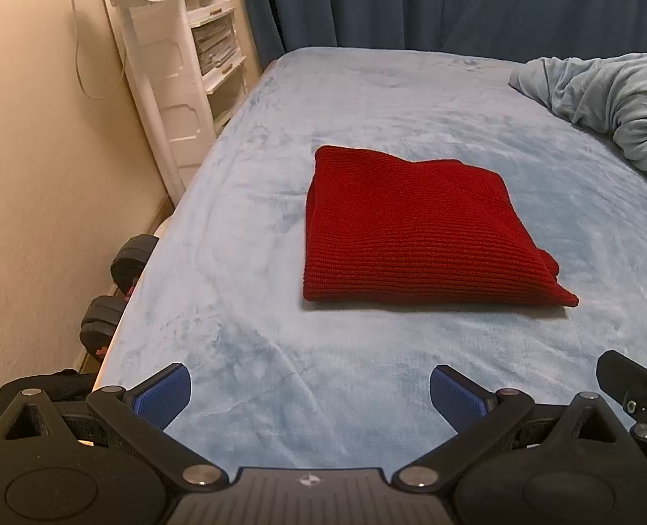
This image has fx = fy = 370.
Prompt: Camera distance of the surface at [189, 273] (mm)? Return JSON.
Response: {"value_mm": 470}

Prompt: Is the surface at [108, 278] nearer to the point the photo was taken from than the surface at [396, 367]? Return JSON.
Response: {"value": false}

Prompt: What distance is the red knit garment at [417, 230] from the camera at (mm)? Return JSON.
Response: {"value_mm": 400}

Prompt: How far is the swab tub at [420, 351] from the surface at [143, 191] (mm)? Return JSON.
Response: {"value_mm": null}

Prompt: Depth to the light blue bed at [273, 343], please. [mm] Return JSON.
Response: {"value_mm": 378}

